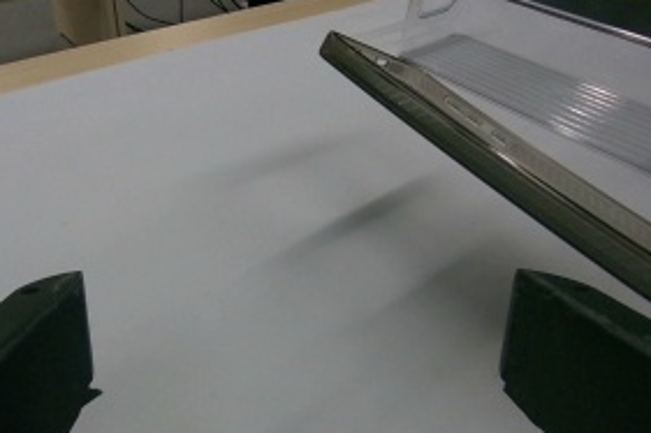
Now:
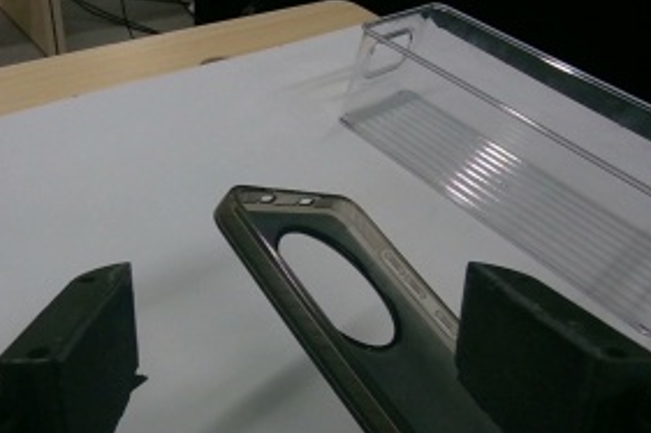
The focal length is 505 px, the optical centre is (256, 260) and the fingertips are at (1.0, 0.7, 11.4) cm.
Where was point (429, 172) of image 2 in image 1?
[483, 89]
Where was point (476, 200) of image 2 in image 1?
[529, 107]
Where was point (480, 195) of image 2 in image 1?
[534, 103]
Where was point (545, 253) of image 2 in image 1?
[599, 144]
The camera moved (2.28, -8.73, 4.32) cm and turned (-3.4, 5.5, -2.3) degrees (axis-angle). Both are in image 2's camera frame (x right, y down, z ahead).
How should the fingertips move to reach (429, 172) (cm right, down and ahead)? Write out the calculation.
In image 1: (483, 89)
Lens distortion: small
Without the rotation = (483, 89) rotated by (3.4, -5.5, 2.3) degrees = (438, 70)
Parallax in y = 70 - 172 = -102 px
Pixels from centre = 70 - 260 = -190 px
Depth = (focal length * move down - pixels from centre * move ahead) / parallax = (505 * (-8.73) - (-190) * 4.32) / (-102) = (-4408.65 - (-820.8)) / (-102) = -3587.85 / (-102) = 35.2 cm
Right of the camera = (x - centre x) * depth / focal length = (429 - 256) * 35.2 / 505 = 12.1 cm
Down from the camera = (y - centre y) * depth / focal length = (172 - 260) * 35.2 / 505 = -6.1 cm
Offset = (right, down, depth) - fingertips = (12.1, -6.1, 35.2) - (1.0, 0.7, 11.4) = (11.1, -6.8, 23.8) cm
Between the fingers? no
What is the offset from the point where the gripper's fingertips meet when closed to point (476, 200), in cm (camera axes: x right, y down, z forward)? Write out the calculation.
In image 1: (529, 107)
Lens distortion: small
Without the rotation = (529, 107) rotated by (3.4, -5.5, 2.3) degrees = (480, 92)
Parallax in y = 92 - 200 = -108 px
Pixels from centre = 92 - 260 = -168 px
Depth = (focal length * move down - pixels from centre * move ahead) / parallax = (505 * (-8.73) - (-168) * 4.32) / (-108) = (-4408.65 - (-725.76)) / (-108) = -3682.89 / (-108) = 34.1 cm
Right of the camera = (x - centre x) * depth / focal length = (476 - 256) * 34.1 / 505 = 14.9 cm
Down from the camera = (y - centre y) * depth / focal length = (200 - 260) * 34.1 / 505 = -4.1 cm
Offset = (right, down, depth) - fingertips = (14.9, -4.1, 34.1) - (1.0, 0.7, 11.4) = (13.9, -4.8, 22.7) cm
Between the fingers? no
